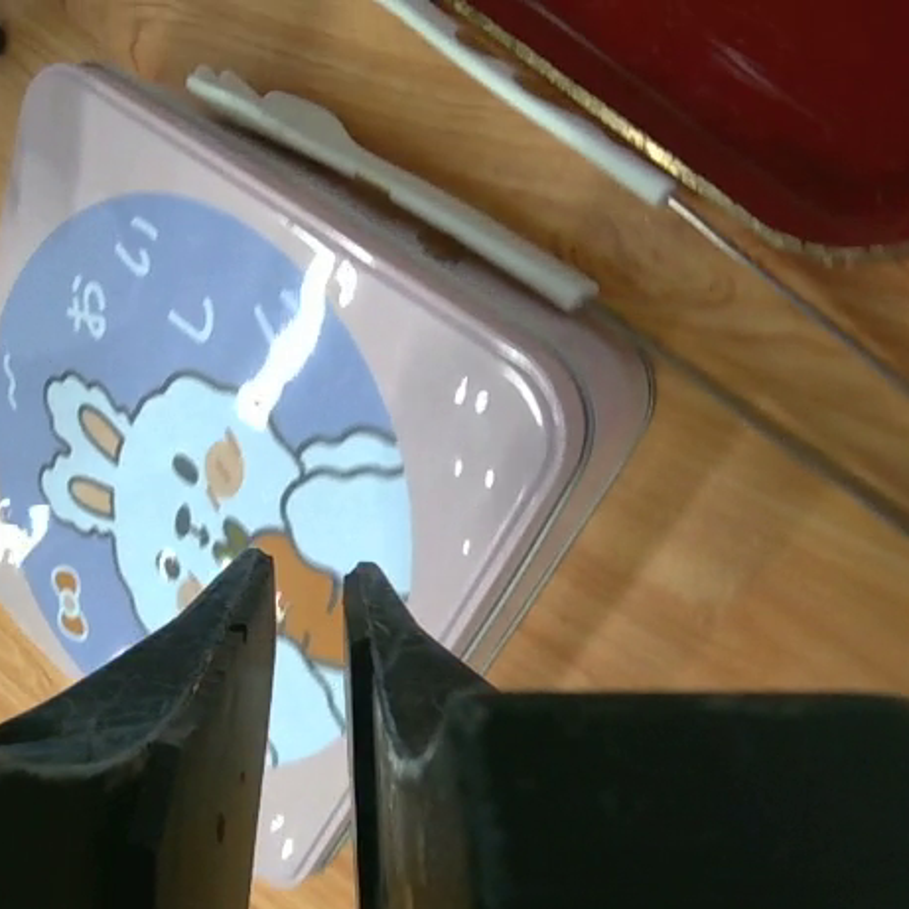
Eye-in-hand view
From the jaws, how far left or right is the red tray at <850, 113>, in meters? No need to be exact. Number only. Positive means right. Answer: +0.11
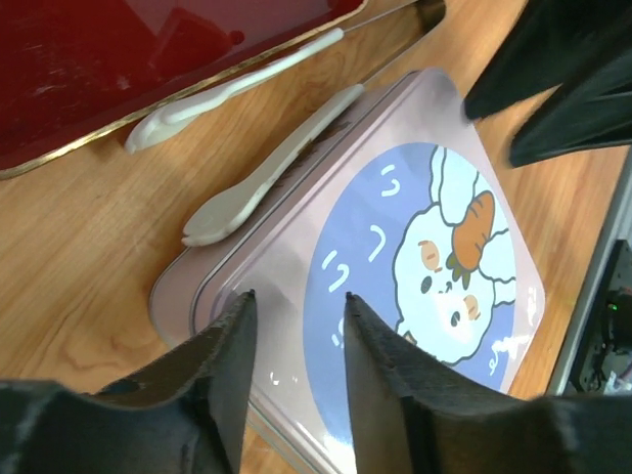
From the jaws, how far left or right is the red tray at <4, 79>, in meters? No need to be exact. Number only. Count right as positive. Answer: -0.11
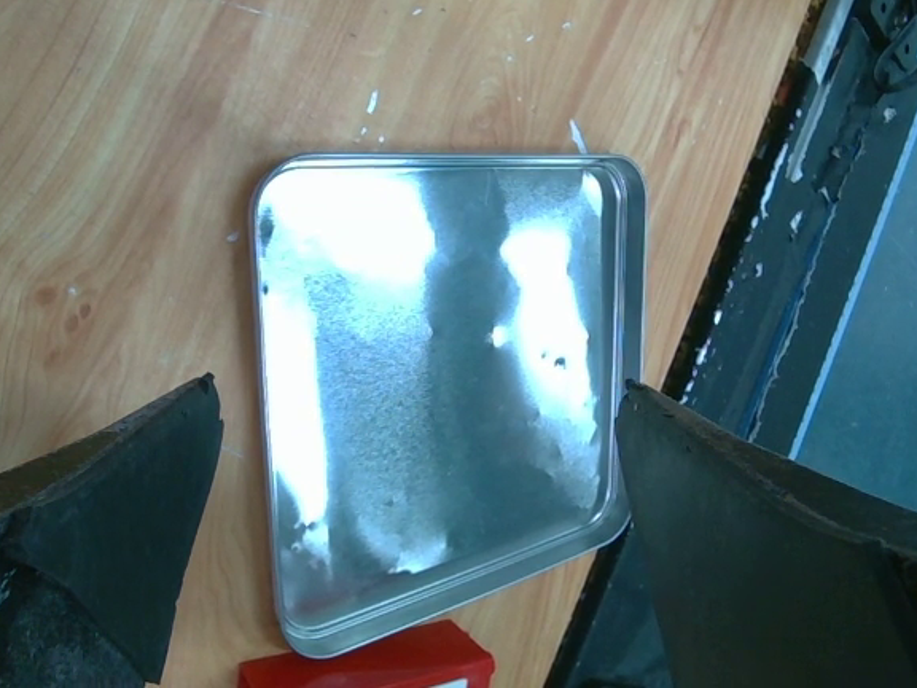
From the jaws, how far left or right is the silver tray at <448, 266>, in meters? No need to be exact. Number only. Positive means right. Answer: +0.01
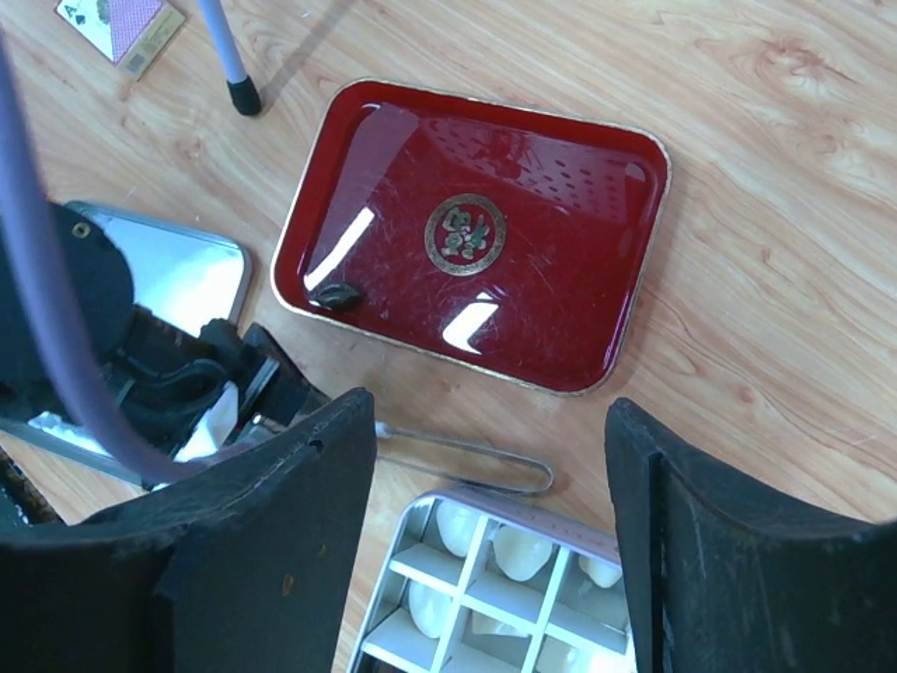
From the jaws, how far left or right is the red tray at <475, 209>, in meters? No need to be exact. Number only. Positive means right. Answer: -0.02
